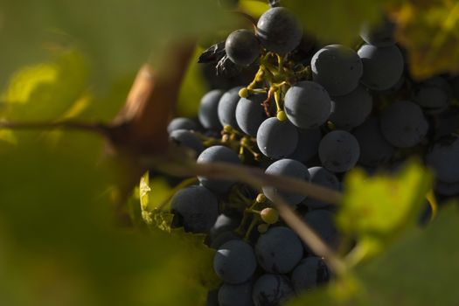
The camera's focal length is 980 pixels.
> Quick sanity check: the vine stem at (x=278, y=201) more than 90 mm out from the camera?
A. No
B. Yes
B.
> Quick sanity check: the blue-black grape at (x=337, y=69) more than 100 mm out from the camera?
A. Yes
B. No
A.
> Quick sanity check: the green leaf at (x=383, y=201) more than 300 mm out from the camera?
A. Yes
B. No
B.
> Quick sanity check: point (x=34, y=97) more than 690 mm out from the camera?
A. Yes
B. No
B.
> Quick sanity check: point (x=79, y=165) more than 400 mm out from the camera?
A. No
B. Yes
A.
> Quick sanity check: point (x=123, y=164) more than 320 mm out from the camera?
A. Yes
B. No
B.
